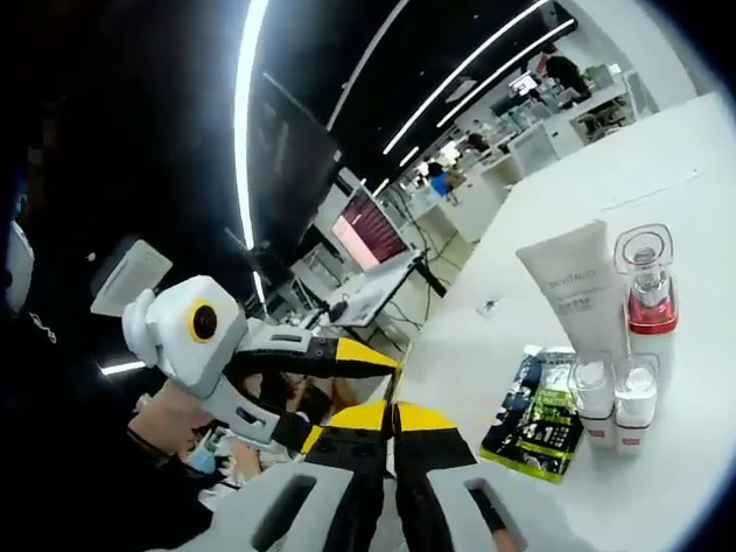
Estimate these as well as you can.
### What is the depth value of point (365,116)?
The camera is 360.8 cm from point (365,116).

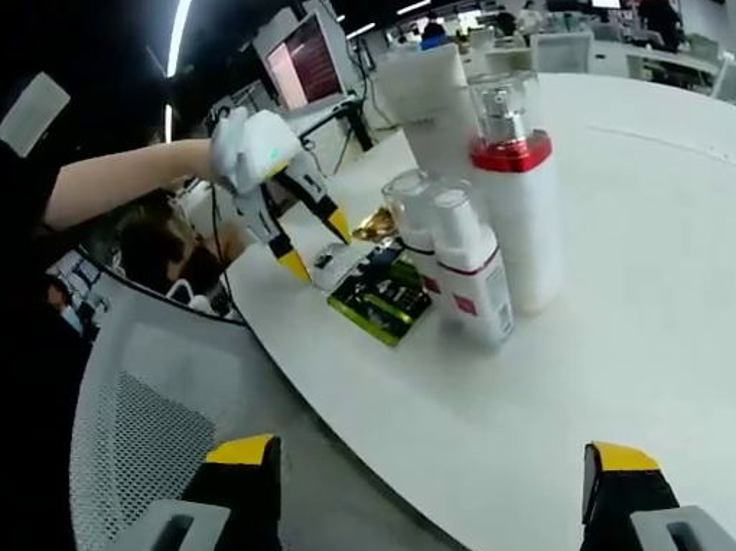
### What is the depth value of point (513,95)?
The camera is 11.5 cm from point (513,95).

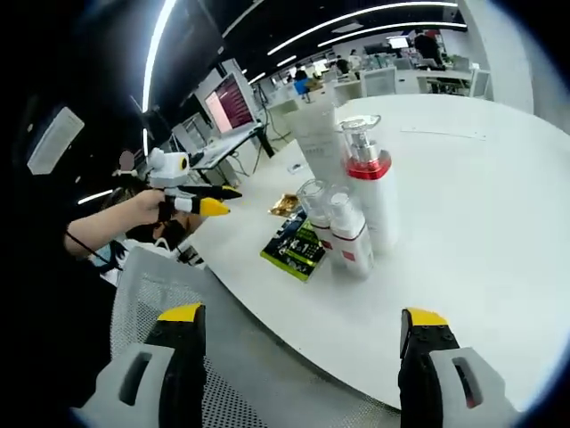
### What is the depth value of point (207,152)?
The camera is 75.7 cm from point (207,152).

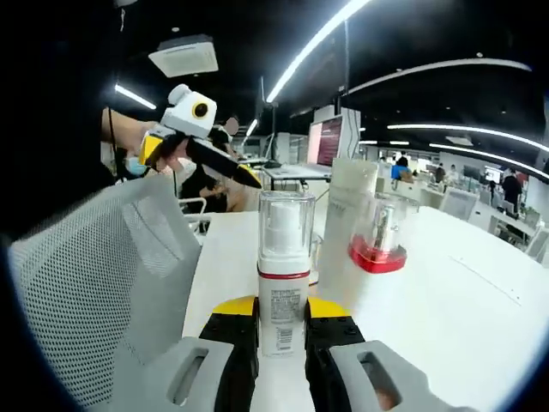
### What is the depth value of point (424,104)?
The camera is 268.3 cm from point (424,104).

